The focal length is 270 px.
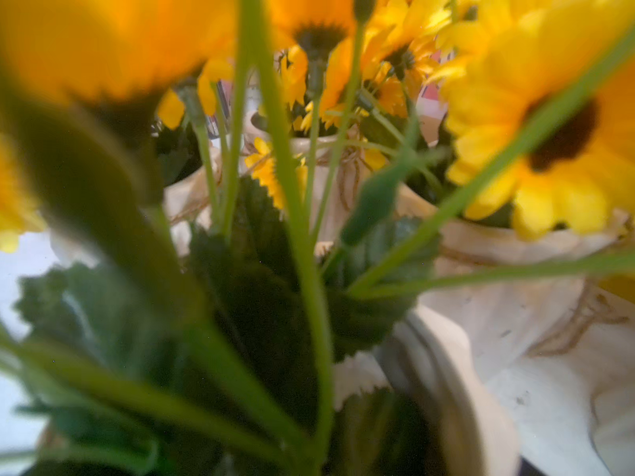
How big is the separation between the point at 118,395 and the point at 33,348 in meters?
0.02

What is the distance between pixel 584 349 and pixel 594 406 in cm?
3.1

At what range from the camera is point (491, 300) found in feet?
0.34

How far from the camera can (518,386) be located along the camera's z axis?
0.14 m

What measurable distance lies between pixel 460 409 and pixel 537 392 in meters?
0.10

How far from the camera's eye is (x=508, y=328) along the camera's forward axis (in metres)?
0.11

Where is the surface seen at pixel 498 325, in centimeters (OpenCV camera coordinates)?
(6.6, 3.1, 10.9)

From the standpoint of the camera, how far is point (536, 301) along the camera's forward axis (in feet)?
0.34

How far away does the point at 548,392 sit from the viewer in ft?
0.45

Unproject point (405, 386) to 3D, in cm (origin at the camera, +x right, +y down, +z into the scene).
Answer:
(2.3, 3.7, 7.5)

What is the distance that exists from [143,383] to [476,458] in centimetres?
7.4

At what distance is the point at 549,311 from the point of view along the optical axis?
4.31 inches

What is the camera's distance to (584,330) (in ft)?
0.53

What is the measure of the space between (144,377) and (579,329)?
207 mm

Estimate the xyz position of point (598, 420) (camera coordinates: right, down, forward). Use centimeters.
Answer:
(11.9, 7.3, 13.1)

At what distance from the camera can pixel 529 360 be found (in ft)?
0.49

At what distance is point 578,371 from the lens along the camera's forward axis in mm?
147
